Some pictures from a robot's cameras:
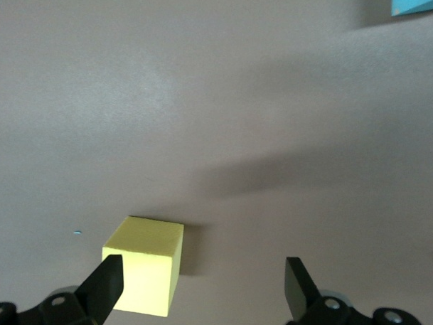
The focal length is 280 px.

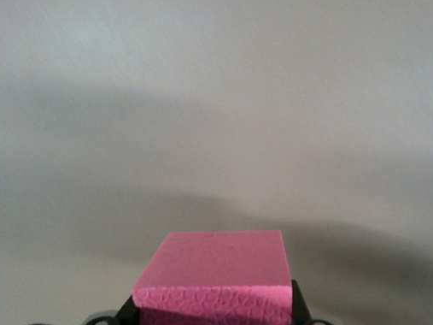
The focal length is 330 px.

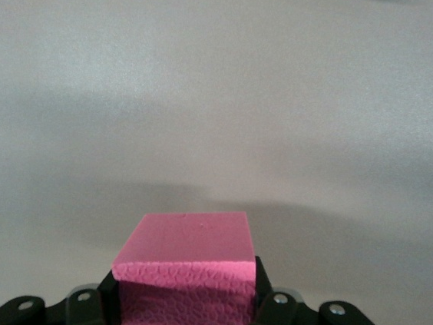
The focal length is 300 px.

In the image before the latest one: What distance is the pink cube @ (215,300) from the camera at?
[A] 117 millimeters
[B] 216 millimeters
[A]
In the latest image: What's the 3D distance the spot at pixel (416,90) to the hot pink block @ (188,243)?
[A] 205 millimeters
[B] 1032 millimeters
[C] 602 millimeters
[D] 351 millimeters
[A]
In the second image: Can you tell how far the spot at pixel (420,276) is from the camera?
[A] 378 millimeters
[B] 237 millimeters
[B]
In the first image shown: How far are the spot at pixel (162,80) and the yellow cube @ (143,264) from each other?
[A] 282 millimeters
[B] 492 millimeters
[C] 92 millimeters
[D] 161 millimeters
[D]
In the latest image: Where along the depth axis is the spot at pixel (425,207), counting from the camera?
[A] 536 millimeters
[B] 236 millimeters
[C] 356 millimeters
[B]
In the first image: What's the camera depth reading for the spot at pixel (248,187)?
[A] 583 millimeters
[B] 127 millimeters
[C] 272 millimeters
[C]
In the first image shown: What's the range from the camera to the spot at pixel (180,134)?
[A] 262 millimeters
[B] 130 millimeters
[A]
